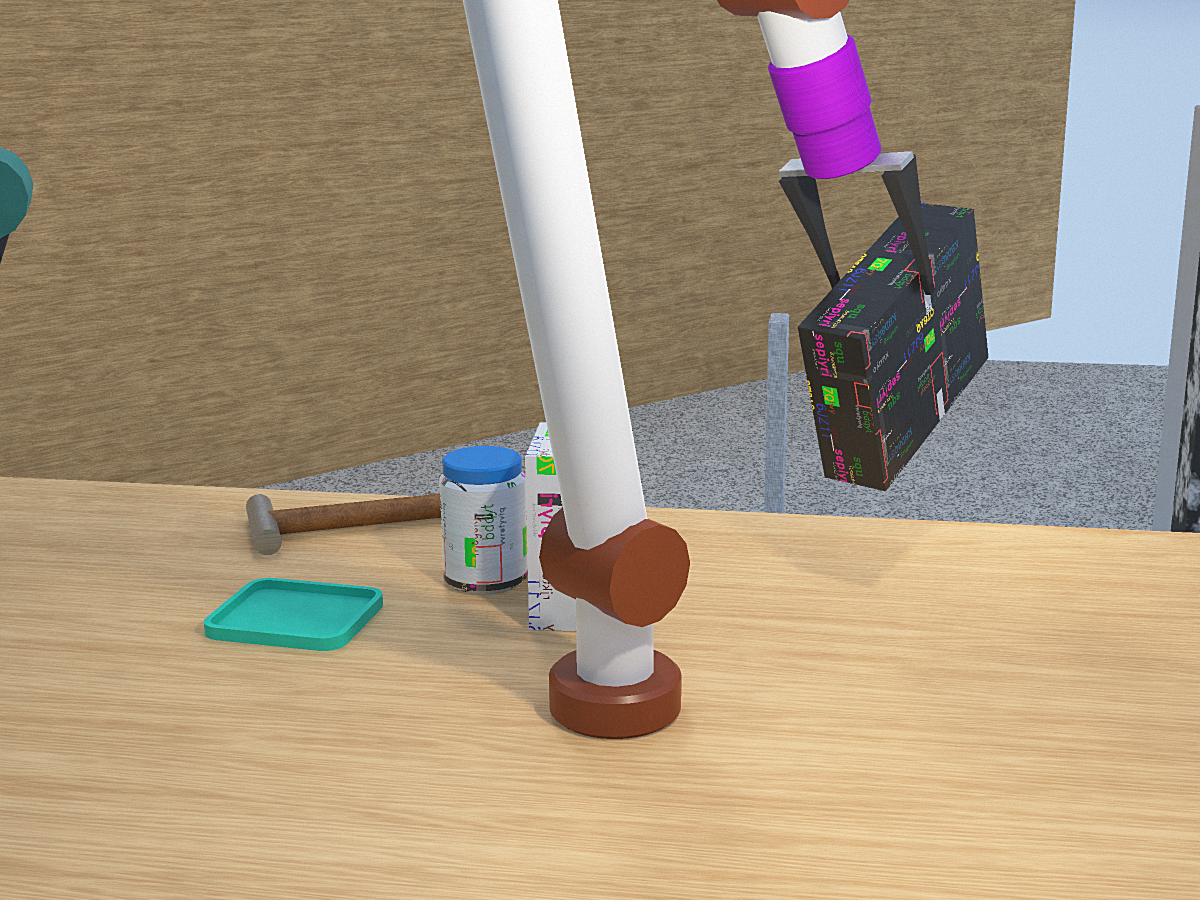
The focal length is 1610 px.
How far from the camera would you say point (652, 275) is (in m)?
5.271

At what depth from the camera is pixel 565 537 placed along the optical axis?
1205 mm

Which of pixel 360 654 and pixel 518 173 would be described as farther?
pixel 360 654

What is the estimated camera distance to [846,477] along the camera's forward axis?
1350mm

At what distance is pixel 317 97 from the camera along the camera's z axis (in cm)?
442.6

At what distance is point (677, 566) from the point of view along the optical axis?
1201 mm

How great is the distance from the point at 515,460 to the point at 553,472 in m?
0.115

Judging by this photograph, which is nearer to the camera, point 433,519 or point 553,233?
point 553,233

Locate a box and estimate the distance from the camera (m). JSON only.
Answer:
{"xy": [894, 348], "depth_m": 1.295}

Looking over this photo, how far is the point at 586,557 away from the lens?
46.55 inches

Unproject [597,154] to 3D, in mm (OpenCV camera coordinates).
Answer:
(-8, -921, 5025)

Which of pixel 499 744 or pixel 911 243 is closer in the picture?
pixel 499 744

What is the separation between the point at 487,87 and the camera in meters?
1.048

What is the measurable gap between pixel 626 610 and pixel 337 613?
36.0 centimetres

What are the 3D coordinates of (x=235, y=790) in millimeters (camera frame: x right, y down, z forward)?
(-258, 241, 1142)

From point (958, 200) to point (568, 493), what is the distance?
5.160 metres

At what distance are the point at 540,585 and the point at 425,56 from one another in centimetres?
346.4

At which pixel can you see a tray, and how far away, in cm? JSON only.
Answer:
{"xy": [294, 614], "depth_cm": 143.1}

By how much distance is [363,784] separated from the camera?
114.9 cm
